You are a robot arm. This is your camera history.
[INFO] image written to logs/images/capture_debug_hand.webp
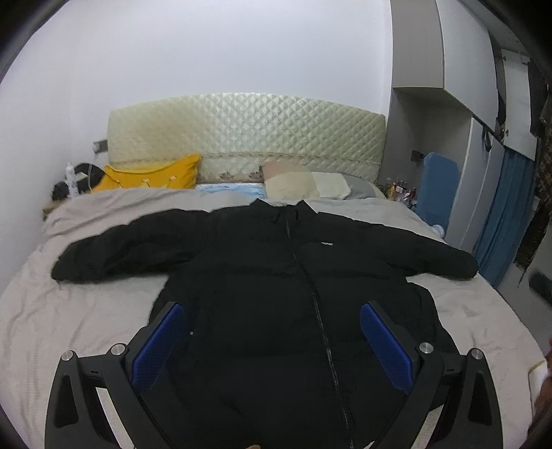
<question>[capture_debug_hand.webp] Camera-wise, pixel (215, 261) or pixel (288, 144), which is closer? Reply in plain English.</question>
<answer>Between pixel (215, 261) and pixel (288, 144), the one that comes first in depth is pixel (215, 261).</answer>
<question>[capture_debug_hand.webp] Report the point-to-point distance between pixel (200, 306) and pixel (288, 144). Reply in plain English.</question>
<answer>Pixel (288, 144) lies at a distance from pixel (200, 306) of about 102.4 cm.</answer>
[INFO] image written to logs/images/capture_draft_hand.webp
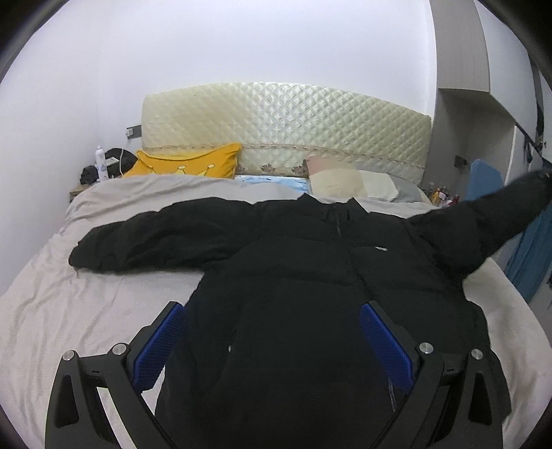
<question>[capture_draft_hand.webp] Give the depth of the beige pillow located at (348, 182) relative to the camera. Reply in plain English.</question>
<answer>The camera sees the beige pillow located at (348, 182) at a depth of 85.2 cm.</answer>
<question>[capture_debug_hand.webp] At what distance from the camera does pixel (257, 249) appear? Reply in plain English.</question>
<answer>Measured from the camera, pixel (257, 249) is 50.0 cm away.</answer>
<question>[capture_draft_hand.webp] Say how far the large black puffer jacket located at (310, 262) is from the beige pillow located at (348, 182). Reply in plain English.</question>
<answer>Measured in 3D, the distance from the large black puffer jacket located at (310, 262) to the beige pillow located at (348, 182) is 60.2 cm.</answer>
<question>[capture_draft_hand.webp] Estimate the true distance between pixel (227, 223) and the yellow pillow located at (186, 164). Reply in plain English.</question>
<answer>Pixel (227, 223) and the yellow pillow located at (186, 164) are 69.0 cm apart.</answer>
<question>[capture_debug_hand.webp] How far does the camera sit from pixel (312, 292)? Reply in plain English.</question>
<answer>The distance between the lens and pixel (312, 292) is 37.9 cm.</answer>
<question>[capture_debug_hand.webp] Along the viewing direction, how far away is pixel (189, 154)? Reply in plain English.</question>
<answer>The z-distance from the camera to pixel (189, 154) is 104.7 cm.</answer>
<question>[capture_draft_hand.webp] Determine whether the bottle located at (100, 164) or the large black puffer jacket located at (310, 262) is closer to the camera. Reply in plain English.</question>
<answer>Of the bottle located at (100, 164) and the large black puffer jacket located at (310, 262), nearest the camera position is the large black puffer jacket.</answer>
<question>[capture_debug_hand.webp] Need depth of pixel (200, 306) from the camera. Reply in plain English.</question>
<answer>Relative to the camera, pixel (200, 306) sits at a depth of 33.8 cm.</answer>
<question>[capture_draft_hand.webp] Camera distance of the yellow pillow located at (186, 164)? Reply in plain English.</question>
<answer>The range from the camera to the yellow pillow located at (186, 164) is 94.5 cm.</answer>
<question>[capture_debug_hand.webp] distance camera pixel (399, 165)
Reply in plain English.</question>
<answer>In camera coordinates, pixel (399, 165) has a depth of 125.4 cm.</answer>
